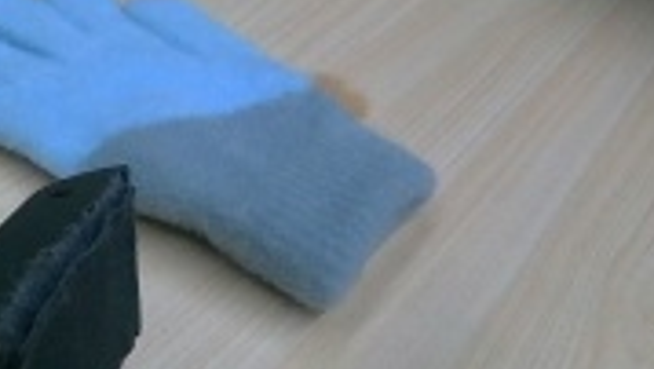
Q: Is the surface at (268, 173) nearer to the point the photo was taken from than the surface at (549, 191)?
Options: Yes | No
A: Yes
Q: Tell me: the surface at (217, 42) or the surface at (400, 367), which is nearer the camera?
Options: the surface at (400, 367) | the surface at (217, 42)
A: the surface at (400, 367)
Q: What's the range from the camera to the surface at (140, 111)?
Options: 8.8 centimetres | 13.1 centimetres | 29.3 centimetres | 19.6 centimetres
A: 19.6 centimetres
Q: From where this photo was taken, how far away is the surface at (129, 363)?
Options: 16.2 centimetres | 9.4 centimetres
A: 16.2 centimetres
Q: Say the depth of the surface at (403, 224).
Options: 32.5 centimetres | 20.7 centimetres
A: 20.7 centimetres
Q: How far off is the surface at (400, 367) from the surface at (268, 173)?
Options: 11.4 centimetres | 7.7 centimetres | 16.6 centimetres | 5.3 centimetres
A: 5.3 centimetres
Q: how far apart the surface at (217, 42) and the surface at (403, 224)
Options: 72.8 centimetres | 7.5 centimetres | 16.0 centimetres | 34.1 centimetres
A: 7.5 centimetres
